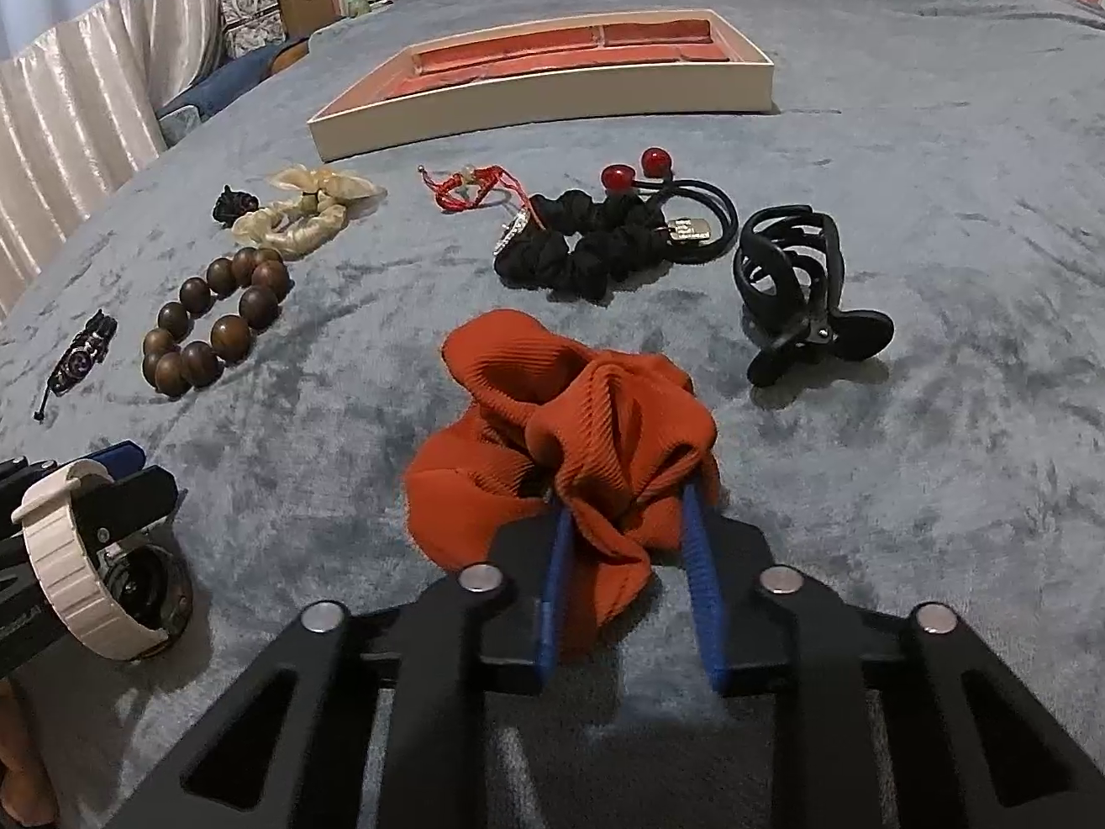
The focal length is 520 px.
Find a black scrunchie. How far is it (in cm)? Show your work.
Location: (621, 242)
Edge pixels: (510, 239), (664, 251)
Size in the image = sqrt((664 - 510)^2 + (251 - 239)^2) = 154 px
Actual size: about 5.9 cm
Depth = focal length * actual size / size in the image = 520 * 5.9 / 154 = 19.9 cm
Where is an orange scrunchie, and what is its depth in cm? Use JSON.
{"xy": [621, 428], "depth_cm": 11.1}
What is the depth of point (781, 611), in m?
0.07
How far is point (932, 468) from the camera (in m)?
0.13
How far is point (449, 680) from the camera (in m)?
0.06
